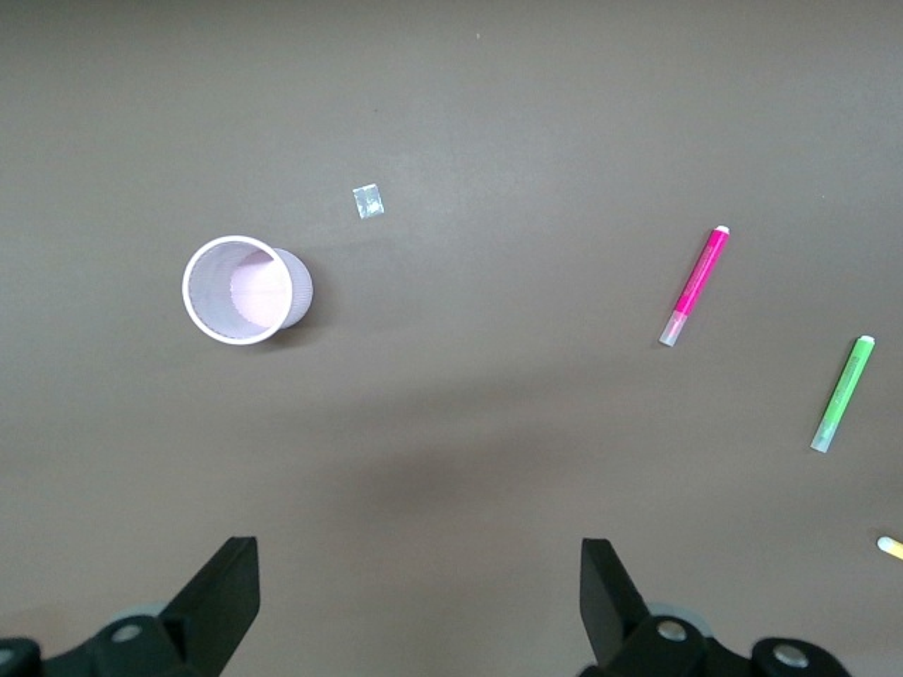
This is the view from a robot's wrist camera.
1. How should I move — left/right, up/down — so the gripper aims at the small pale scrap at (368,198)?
76mm to the left and 173mm up
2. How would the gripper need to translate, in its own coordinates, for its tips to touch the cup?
196mm to the left, 84mm up and 380mm forward
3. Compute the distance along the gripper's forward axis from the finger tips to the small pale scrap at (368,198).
~389mm
